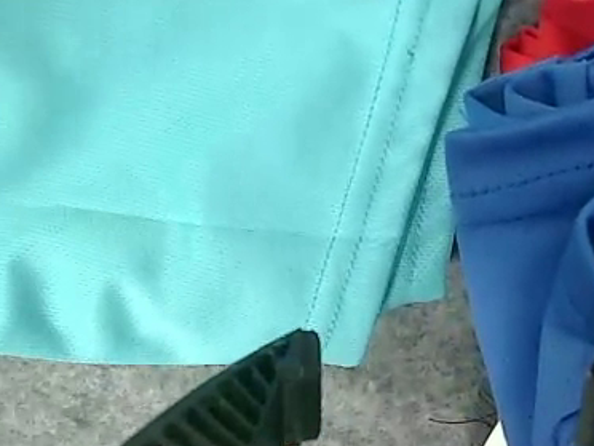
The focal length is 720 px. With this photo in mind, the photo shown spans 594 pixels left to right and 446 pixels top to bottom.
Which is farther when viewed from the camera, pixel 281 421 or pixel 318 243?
pixel 318 243

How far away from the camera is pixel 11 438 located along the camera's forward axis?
25.3 cm

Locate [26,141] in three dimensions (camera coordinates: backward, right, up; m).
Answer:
(-0.215, -0.076, 0.023)

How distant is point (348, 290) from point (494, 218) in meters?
0.10

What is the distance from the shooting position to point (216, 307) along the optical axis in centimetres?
22.8

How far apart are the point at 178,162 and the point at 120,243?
32mm

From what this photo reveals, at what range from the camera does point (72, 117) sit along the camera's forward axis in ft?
0.69

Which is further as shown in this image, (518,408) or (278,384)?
(518,408)

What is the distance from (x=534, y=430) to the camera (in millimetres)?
134

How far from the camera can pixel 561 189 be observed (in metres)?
0.13

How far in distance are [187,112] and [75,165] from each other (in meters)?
0.04

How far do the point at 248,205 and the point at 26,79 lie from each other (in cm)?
6.9

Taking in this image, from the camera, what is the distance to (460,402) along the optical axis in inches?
9.16

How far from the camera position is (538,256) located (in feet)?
0.43

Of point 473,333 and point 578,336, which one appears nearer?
point 578,336

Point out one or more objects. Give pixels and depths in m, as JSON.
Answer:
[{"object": "teal hem", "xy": [390, 171], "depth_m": 0.208}]

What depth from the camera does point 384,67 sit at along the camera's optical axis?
0.650 ft

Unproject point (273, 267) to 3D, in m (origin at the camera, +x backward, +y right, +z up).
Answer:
(-0.222, -0.007, -0.014)
